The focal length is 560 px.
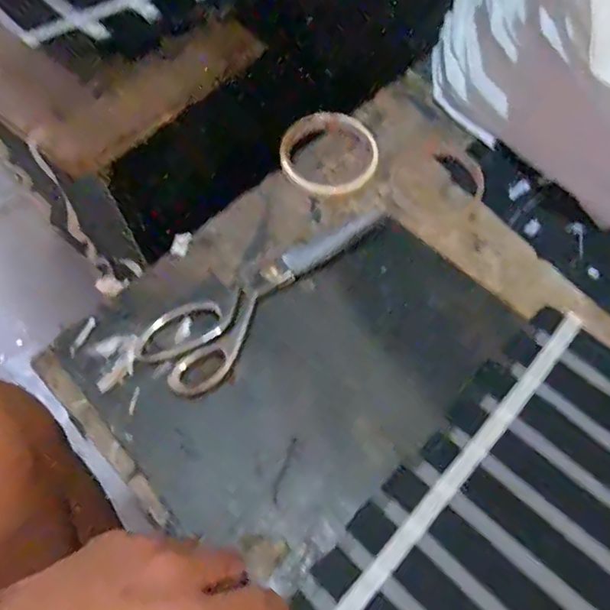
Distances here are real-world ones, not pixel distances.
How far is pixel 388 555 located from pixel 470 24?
0.468 metres

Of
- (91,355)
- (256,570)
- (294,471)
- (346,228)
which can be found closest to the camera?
(256,570)

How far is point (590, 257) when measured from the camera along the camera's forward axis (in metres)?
0.476

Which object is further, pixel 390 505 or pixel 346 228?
pixel 346 228

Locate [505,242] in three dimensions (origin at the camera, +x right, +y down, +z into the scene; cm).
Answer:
(17.3, -5.4, 48.6)

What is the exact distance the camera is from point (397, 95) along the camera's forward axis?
56.1cm

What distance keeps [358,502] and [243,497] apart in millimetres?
79

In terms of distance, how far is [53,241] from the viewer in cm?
107.8

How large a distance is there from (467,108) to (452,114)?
0.014 metres

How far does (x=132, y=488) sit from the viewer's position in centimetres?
38.4

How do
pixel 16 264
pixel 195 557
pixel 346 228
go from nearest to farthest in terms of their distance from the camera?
1. pixel 195 557
2. pixel 346 228
3. pixel 16 264

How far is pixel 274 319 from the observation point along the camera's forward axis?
0.442m

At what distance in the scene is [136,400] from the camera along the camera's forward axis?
1.374 feet

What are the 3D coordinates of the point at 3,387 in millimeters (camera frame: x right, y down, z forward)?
(-193, 53, 359)

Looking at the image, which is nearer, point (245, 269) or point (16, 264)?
point (245, 269)

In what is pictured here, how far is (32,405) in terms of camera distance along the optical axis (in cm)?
36.8

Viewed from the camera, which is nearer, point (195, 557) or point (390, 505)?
point (195, 557)

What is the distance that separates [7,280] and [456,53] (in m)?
0.900

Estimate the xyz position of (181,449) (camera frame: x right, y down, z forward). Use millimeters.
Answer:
(-88, 104, 402)

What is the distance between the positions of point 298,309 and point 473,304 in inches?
5.58

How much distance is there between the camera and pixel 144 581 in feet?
0.891

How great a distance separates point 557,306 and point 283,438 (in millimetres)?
246

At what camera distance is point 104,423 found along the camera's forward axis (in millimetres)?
410
